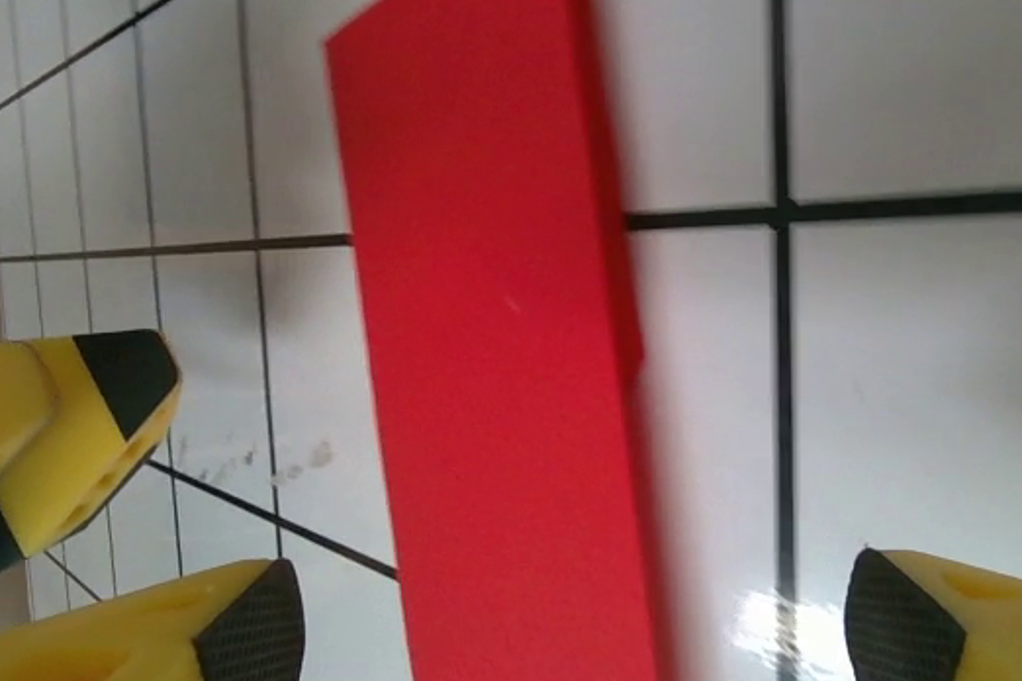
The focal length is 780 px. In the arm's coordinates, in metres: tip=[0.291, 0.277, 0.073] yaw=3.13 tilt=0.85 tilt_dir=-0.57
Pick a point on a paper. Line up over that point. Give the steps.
Paper: at (490, 400)
Spot straight below the gripper: (813, 486)
Gap right in the image ≈ -0.080 m
Gap up in the image ≈ 0.008 m
Image right, in the arm's axes = (cos(yaw), sin(yaw)) = (cos(3.13), sin(3.13)) = (-1.000, 0.012)
Image up, in the arm's axes = (-sin(yaw), cos(yaw)) = (-0.012, -1.000)
Move = gap right * image right + gap up * image up = -0.080 * (-1.000, 0.012) + 0.008 * (-0.012, -1.000) = (0.080, -0.009) m
New position = tip + move = (0.291, 0.277) + (0.080, -0.009) = (0.371, 0.268) m
Distance to move = sqrt(0.080^2 + (-0.009)^2) = 0.081 m
Already lined up (within 0.02 m)? 0.081 >= 0.02, so no
